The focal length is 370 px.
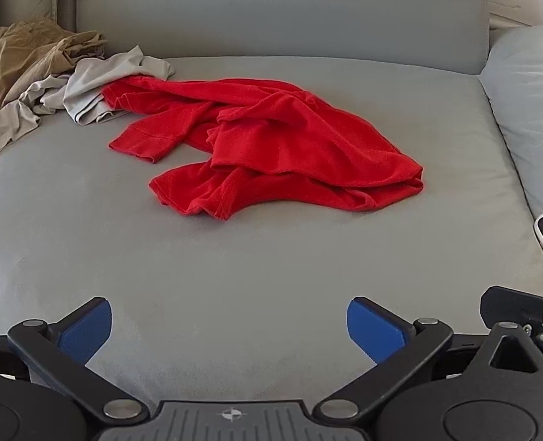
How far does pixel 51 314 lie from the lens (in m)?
0.275

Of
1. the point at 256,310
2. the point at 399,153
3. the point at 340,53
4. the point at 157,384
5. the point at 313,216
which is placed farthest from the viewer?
the point at 340,53

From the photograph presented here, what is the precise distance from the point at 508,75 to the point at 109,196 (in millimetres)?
655

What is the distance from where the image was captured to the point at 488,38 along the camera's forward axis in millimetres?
563

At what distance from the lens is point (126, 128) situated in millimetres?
489

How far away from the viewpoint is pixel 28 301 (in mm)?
283

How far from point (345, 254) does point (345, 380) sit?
0.117 m

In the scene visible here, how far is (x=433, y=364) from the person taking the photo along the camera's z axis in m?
0.084

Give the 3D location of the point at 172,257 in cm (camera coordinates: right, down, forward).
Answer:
(-8.9, 3.4, 32.5)

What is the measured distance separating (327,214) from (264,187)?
0.222 feet

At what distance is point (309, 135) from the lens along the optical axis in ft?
1.275

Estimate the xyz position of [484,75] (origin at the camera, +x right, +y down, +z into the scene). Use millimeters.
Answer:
(401, -261, 565)

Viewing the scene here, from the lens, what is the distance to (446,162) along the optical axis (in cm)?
42.1

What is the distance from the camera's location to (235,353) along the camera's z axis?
26.4 cm

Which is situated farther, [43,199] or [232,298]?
[43,199]

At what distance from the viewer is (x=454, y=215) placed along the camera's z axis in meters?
0.361

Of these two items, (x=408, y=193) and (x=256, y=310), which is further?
(x=408, y=193)

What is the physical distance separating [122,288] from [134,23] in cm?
61.2

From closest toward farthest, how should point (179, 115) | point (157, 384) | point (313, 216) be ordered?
point (157, 384) → point (313, 216) → point (179, 115)

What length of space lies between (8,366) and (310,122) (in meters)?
0.358

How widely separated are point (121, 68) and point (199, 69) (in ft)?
0.467

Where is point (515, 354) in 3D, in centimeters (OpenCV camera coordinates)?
(6.7, 3.6, 8.0)

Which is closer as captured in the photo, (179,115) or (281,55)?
(179,115)
